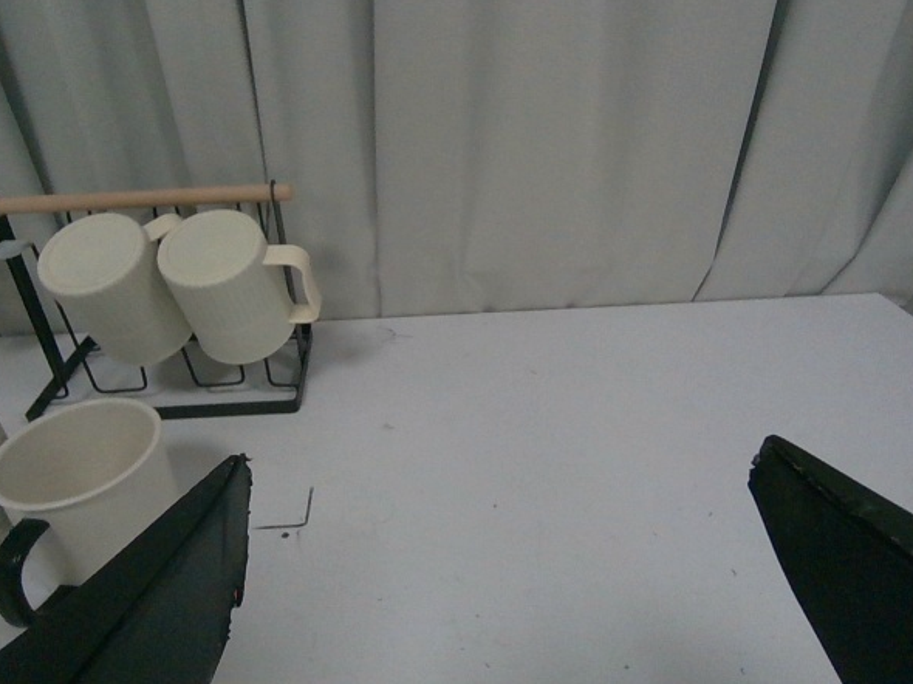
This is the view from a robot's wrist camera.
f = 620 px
Input: How do I reposition the tool tip sideways and up or down so it's aimed at the small white cup at x=87, y=471?
Output: 0.229 metres left, then 0.214 metres down.
Input: Report the distance the small white cup at x=87, y=471 lies ahead of the fingertips along the gripper's heading.
Output: 0.218 metres.
